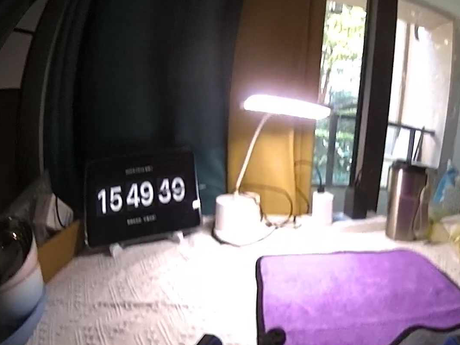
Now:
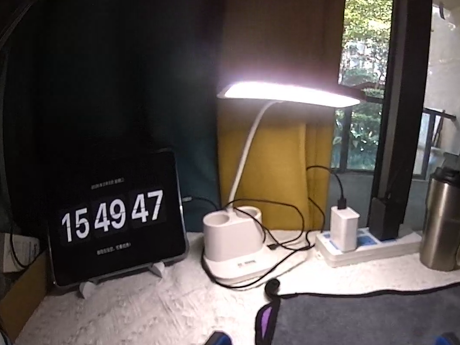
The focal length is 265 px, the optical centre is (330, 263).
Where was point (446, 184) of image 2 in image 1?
[400, 171]
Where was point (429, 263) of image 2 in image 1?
[392, 236]
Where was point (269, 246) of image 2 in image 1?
[265, 224]
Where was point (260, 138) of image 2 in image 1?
[261, 141]
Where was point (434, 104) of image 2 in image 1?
[414, 120]
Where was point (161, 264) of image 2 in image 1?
[179, 233]
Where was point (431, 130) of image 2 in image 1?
[412, 145]
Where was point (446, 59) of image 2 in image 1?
[426, 77]
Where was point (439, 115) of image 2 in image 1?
[419, 131]
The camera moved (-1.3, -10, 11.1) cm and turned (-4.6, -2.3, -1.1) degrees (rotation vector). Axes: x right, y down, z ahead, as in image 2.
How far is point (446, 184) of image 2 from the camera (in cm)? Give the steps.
In image 1: (400, 171)
Lens distortion: too large to triangulate
Depth by eye ~ 35.6 cm
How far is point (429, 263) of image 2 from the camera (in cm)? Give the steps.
In image 1: (392, 236)
Lens distortion: too large to triangulate
Depth by eye ~ 42.9 cm
